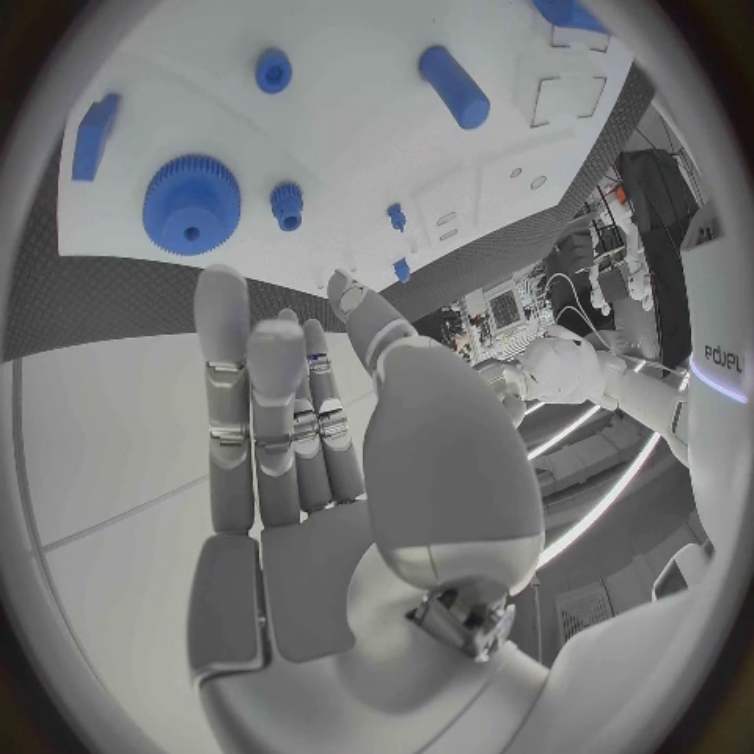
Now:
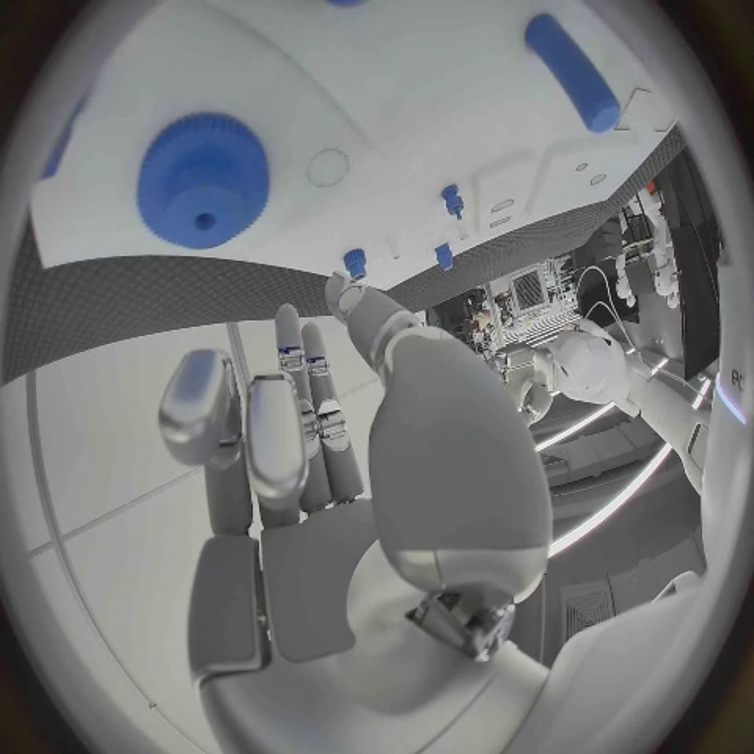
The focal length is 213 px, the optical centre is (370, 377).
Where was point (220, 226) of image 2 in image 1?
[204, 238]
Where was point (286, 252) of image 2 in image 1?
[257, 265]
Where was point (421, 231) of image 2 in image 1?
[375, 247]
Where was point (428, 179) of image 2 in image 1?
[371, 200]
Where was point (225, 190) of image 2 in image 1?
[208, 210]
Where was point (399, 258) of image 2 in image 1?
[357, 272]
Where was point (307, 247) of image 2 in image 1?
[274, 261]
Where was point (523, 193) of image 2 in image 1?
[465, 206]
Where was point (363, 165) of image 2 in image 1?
[313, 191]
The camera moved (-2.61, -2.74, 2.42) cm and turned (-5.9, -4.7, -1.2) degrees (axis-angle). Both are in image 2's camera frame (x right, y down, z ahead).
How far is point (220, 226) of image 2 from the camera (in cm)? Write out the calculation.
In image 1: (204, 238)
Lens distortion: too large to triangulate
Estimated depth ≈ 7.5 cm
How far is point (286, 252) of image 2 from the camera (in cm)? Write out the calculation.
In image 1: (257, 265)
Lens distortion: too large to triangulate
Estimated depth ≈ 16.4 cm
